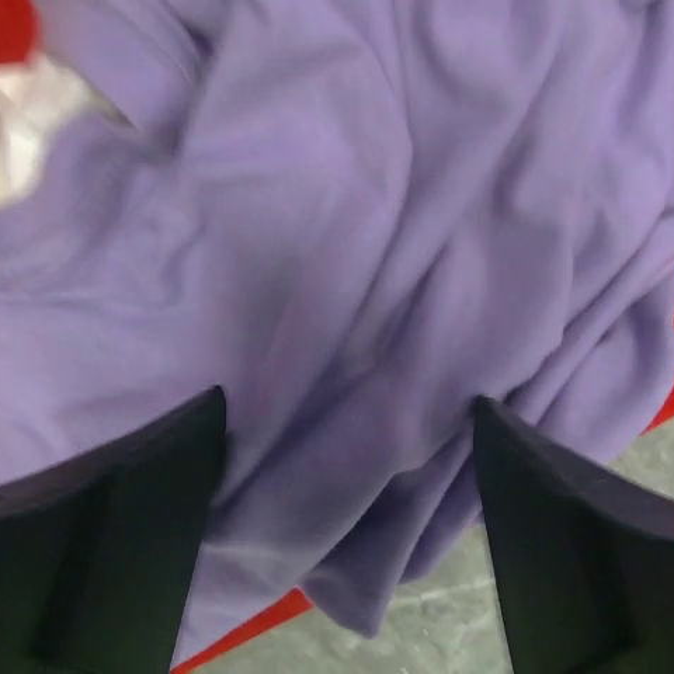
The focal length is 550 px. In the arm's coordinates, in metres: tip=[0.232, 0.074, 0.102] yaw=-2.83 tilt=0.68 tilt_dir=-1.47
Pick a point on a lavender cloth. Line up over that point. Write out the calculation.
Lavender cloth: pixel (364, 216)
Going straight down, the gripper lands at: (348, 405)
Error right in the image ~ 0.005 m
Error up in the image ~ 0.050 m
Image right, in the arm's axes = (cos(yaw), sin(yaw)) = (cos(-2.83), sin(-2.83)) = (-0.952, -0.307)
Image up, in the arm's axes = (-sin(yaw), cos(yaw)) = (0.307, -0.952)
Move = error right * image right + error up * image up = 0.005 * (-0.952, -0.307) + 0.050 * (0.307, -0.952) = (0.011, -0.049) m
Goal = tip + move = (0.232, 0.074) + (0.011, -0.049) = (0.243, 0.025) m
Distance to move = sqrt(0.011**2 + (-0.049)**2) = 0.050 m
Already lined up (within 0.02 m)? 0.050 >= 0.02, so no
